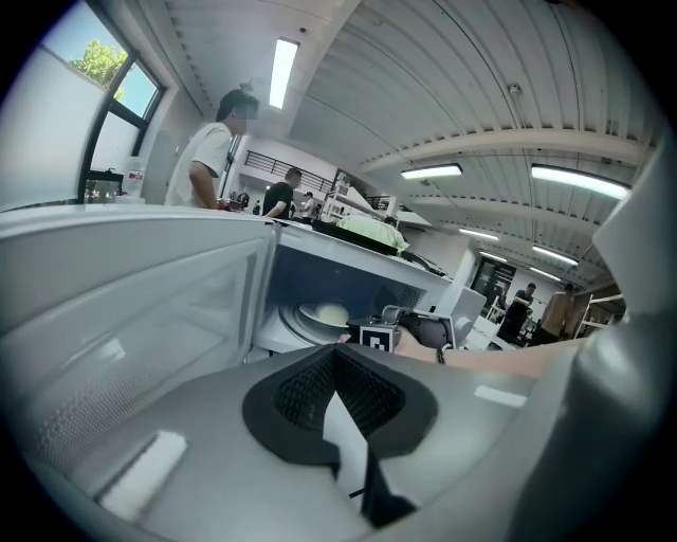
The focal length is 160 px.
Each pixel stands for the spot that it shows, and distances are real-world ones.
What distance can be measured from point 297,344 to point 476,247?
6297mm

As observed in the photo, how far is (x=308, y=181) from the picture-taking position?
4.06 meters

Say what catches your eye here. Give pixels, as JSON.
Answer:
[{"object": "plate", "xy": [308, 311]}]

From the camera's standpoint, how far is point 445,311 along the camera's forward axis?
0.27 m

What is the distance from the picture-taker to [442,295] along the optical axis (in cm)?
27.8

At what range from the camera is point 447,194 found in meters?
3.13

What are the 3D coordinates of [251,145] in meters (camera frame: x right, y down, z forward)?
(-2.390, -3.452, 3.427)

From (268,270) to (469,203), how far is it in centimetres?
439.8

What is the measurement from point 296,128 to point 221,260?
3560mm

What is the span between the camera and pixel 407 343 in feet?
0.64

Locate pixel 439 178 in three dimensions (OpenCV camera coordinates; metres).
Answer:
(2.067, -1.866, 2.655)

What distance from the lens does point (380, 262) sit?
25.0cm

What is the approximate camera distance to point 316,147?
301.3cm

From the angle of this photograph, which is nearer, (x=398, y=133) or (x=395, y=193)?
(x=398, y=133)

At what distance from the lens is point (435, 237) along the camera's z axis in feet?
16.41

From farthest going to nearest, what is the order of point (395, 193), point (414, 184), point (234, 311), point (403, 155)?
point (395, 193) > point (414, 184) > point (403, 155) > point (234, 311)

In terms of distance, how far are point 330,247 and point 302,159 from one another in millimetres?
4821

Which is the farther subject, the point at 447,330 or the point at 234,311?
the point at 447,330
